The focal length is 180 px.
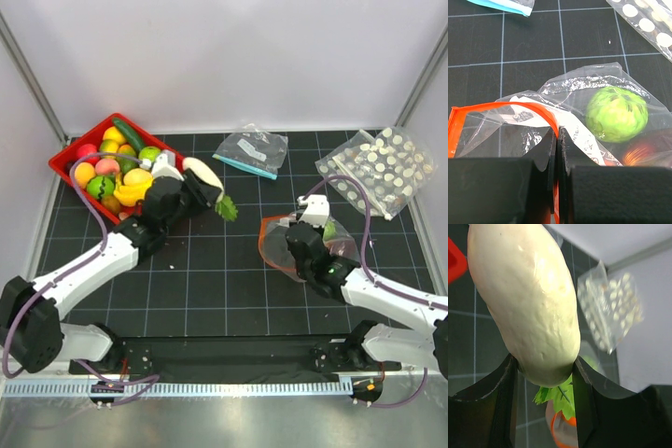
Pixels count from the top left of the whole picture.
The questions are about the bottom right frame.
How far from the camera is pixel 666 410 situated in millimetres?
37

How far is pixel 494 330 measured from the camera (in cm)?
34.9

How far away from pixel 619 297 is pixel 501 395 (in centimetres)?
67.3

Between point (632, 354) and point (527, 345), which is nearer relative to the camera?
point (527, 345)

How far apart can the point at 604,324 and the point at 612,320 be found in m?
0.060

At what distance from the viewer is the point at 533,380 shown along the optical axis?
13.3 centimetres

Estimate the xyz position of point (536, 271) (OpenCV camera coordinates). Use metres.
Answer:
(-0.012, -0.032, 0.091)

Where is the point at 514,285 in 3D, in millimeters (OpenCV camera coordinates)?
(-22, -25, 90)

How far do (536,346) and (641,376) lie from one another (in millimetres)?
702

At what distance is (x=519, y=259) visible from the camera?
0.086 m

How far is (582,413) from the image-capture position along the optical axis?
10.3 cm

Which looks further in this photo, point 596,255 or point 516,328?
point 596,255

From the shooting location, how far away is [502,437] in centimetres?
8.3

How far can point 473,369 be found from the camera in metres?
0.307

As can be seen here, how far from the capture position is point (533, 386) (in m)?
0.397

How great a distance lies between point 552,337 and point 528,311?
0.022 meters

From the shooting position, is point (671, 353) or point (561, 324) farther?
point (671, 353)
